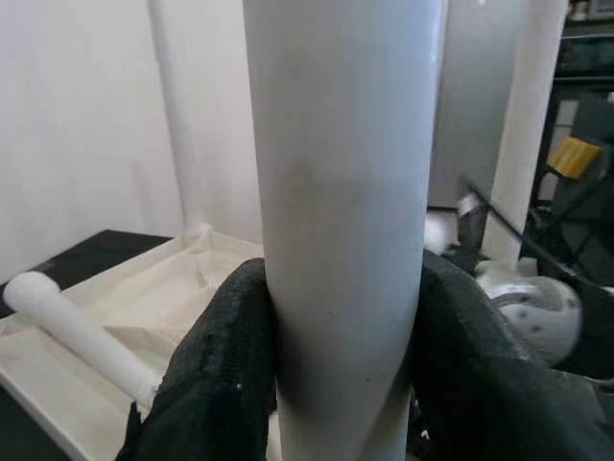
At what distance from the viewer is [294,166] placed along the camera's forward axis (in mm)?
64

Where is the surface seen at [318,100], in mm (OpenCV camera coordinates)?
(1, -20, 60)

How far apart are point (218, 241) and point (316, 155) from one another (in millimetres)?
510

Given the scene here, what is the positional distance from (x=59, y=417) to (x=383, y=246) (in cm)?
37.4

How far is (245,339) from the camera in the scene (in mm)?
63

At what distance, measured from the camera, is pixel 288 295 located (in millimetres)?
71

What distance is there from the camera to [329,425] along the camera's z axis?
3.07 inches

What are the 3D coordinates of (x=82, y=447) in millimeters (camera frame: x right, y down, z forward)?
(-177, 169, 300)

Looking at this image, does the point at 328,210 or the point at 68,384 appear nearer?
the point at 328,210

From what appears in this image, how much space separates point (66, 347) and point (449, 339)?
0.427 m

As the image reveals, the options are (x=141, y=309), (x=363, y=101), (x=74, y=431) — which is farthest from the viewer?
(x=141, y=309)

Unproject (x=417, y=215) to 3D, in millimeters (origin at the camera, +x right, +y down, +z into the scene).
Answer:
(18, -2, 67)

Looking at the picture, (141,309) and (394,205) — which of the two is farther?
(141,309)

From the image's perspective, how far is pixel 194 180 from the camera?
0.604 metres

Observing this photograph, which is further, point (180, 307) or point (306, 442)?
point (180, 307)

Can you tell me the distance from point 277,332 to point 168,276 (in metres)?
0.443

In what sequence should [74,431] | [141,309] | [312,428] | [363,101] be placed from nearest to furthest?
[363,101]
[312,428]
[74,431]
[141,309]

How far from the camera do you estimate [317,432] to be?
8.0 centimetres

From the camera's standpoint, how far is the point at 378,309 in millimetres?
69

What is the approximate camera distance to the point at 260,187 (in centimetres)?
7.3

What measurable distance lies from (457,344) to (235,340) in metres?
0.036

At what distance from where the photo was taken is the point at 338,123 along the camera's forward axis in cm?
6.0
